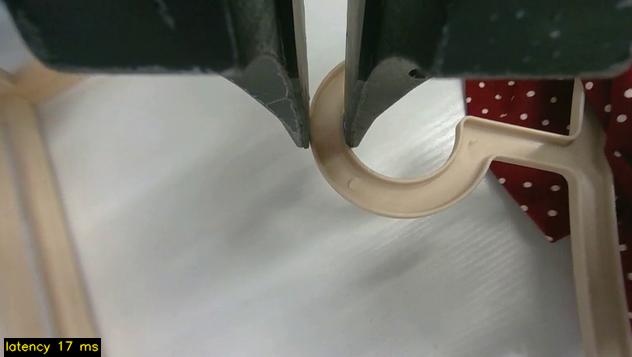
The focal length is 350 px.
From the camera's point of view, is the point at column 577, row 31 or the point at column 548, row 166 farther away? point at column 548, row 166
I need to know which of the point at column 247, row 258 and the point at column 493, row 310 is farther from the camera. point at column 247, row 258
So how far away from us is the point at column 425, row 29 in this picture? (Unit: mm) 38
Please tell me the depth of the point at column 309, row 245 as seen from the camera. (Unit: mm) 198
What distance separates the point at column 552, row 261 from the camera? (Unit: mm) 172
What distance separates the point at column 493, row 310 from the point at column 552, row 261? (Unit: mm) 39
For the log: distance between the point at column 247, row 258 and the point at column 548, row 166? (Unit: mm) 157
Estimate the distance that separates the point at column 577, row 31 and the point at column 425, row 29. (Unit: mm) 14
